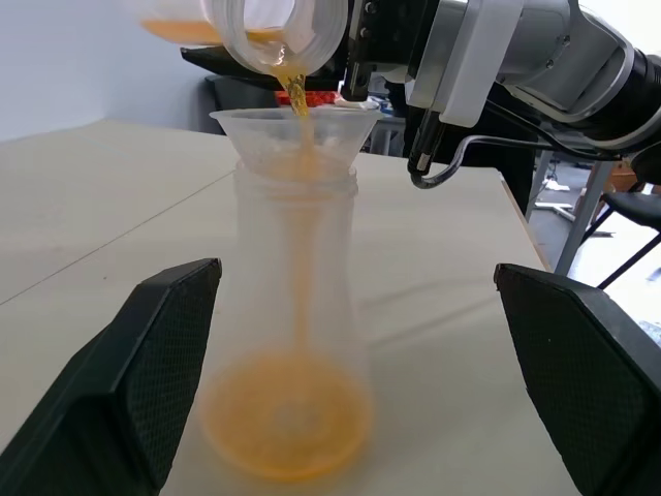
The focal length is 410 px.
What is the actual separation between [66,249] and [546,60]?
38.3 centimetres

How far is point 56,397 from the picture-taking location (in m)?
0.056

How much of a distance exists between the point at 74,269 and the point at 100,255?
0.083ft

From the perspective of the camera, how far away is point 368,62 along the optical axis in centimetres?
17.0

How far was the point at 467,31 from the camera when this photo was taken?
146 millimetres

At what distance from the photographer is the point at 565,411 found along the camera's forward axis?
0.071 m

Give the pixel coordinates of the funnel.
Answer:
(294, 135)

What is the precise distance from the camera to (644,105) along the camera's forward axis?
23.7cm

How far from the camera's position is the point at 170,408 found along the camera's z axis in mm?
69

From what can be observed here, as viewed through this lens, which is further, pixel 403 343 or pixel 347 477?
pixel 403 343

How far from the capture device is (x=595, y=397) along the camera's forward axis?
64 mm

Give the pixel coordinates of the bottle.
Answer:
[294, 342]

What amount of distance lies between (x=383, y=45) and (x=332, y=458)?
182 mm

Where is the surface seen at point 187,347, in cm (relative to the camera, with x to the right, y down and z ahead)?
(-2.7, 1.9, 7.7)

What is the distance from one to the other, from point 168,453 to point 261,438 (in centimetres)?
13.1

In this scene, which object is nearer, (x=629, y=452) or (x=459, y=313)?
(x=629, y=452)

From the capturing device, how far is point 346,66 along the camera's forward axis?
6.94 inches

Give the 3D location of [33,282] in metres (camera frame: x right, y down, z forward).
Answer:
(-0.222, 0.025, 0.301)

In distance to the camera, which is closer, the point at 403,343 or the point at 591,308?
the point at 591,308
